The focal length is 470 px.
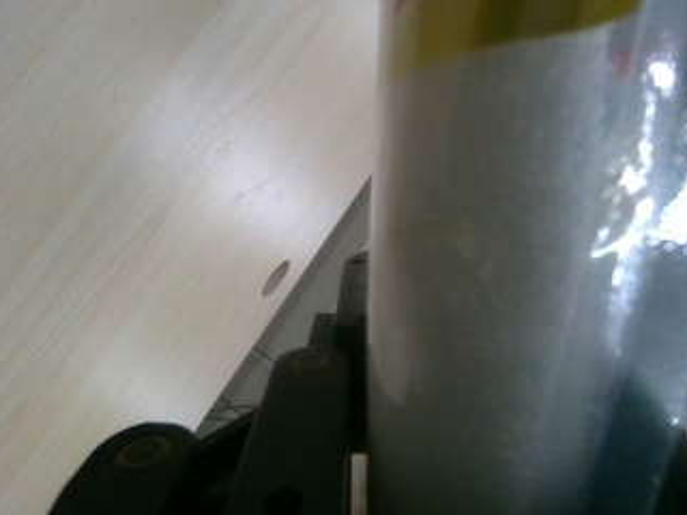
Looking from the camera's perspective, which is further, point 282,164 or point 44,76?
point 282,164

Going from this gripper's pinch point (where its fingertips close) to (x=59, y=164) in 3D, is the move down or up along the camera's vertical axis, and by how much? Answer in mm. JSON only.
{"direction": "up", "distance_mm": 48}

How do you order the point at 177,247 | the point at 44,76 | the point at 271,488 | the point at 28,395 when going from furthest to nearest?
the point at 177,247 > the point at 28,395 > the point at 44,76 > the point at 271,488

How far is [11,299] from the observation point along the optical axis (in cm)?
23.8

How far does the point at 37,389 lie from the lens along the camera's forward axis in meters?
0.30

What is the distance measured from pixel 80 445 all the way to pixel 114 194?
24.6 cm

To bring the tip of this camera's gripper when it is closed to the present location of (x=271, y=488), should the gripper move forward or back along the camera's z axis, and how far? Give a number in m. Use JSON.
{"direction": "back", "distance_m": 0.057}

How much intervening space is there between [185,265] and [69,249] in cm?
11.8

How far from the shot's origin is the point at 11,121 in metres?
0.18

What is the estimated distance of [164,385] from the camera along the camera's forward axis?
0.47 meters

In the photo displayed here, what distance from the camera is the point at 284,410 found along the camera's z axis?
0.07 metres

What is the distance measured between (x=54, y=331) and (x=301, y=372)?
260 mm

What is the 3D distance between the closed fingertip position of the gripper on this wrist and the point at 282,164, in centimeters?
31.5

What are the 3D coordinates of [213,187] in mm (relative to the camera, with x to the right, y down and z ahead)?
(-91, -49, 337)

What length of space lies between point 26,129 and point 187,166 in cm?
10.8

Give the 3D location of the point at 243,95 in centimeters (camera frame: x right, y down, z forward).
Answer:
(-6.3, -10.3, 30.2)

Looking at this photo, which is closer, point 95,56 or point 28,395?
point 95,56

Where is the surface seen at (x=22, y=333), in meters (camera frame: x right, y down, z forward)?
(-0.169, 0.040, 0.259)

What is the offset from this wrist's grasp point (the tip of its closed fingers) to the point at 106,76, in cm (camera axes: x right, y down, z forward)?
(-11.9, -8.5, 9.6)

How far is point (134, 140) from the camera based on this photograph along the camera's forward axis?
24.5 cm

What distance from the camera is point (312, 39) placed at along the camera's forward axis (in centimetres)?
33.4

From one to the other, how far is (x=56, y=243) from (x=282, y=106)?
0.592ft

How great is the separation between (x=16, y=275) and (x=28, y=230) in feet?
0.09

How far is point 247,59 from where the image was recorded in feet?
0.94

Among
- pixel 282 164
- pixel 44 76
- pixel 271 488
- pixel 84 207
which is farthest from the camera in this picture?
pixel 282 164

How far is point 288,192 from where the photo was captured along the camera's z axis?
0.45 meters

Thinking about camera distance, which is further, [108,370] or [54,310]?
[108,370]
